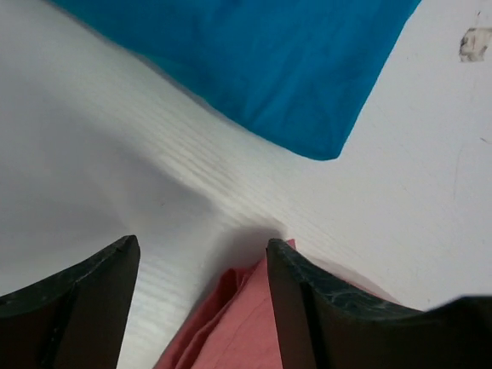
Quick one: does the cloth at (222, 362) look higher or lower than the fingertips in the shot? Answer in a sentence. The cloth at (222, 362) is lower in the shot.
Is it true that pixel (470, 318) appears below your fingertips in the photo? Yes.
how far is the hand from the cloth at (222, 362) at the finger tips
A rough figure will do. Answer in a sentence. The cloth at (222, 362) is 9 cm away.
